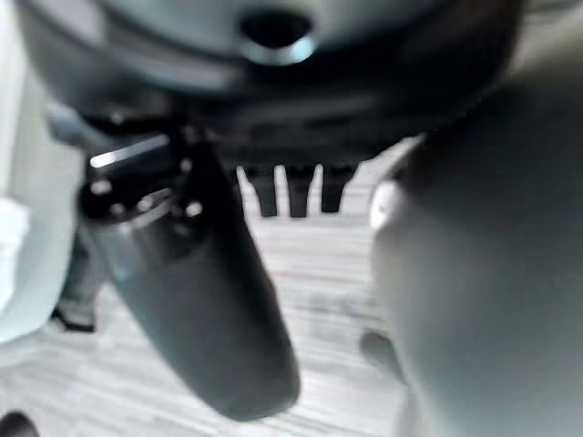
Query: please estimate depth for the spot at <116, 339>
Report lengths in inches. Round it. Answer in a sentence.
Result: The z-distance from the camera to the spot at <116, 339> is 34 in.
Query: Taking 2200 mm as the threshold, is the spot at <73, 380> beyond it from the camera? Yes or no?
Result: No
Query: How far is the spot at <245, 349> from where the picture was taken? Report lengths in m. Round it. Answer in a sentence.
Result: The camera is separated from the spot at <245, 349> by 0.08 m.
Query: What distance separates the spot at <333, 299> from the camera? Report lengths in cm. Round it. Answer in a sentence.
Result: The distance between the lens and the spot at <333, 299> is 63 cm.
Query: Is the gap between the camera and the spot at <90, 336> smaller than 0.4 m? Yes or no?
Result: No
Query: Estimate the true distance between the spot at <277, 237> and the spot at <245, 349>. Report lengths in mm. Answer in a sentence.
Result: The spot at <277, 237> and the spot at <245, 349> are 623 mm apart.
